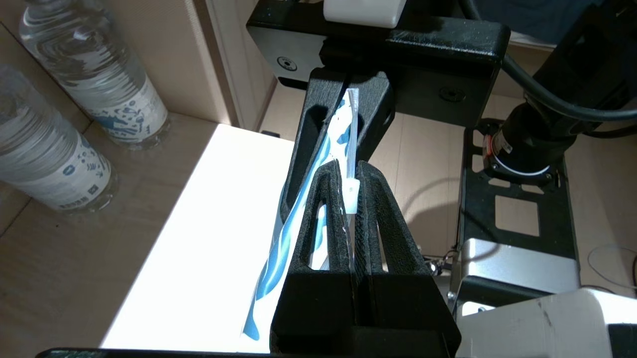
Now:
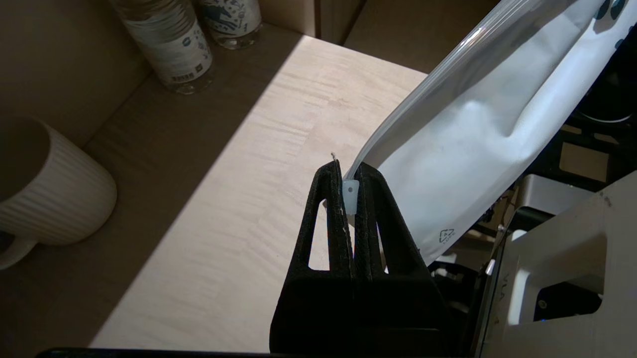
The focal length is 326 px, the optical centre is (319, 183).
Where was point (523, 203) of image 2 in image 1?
[468, 271]
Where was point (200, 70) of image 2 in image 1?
[96, 190]
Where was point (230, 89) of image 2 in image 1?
[137, 201]
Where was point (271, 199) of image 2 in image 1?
[196, 340]
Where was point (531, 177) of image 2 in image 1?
[472, 242]
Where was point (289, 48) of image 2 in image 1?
[203, 143]
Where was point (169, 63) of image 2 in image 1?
[51, 195]
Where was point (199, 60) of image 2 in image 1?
[92, 181]
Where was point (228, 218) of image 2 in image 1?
out of view
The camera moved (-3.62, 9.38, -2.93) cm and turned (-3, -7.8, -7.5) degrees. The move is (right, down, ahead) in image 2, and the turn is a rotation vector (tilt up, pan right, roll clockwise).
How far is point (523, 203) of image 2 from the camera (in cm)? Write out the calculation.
In image 1: (468, 271)
Lens distortion: small
With the camera's turn undone = (468, 271) rotated by (3, 7.8, 7.5) degrees = (510, 281)
Shift in y = 281 - 203 = 78 px
Pixels from centre = 281 - 183 = 98 px
Depth = (focal length * move down - pixels from centre * move ahead) / shift = (326 * 9.38 - 98 * (-2.93)) / 78 = (3057.88 - (-287.14)) / 78 = 3345.02 / 78 = 42.9 cm
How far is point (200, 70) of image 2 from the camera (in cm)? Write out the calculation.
In image 1: (96, 190)
Lens distortion: small
With the camera's turn undone = (96, 190) rotated by (3, 7.8, 7.5) degrees = (157, 149)
Shift in y = 149 - 70 = 79 px
Pixels from centre = 149 - 183 = -34 px
Depth = (focal length * move down - pixels from centre * move ahead) / shift = (326 * 9.38 - (-34) * (-2.93)) / 79 = (3057.88 - 99.62) / 79 = 2958.26 / 79 = 37.4 cm
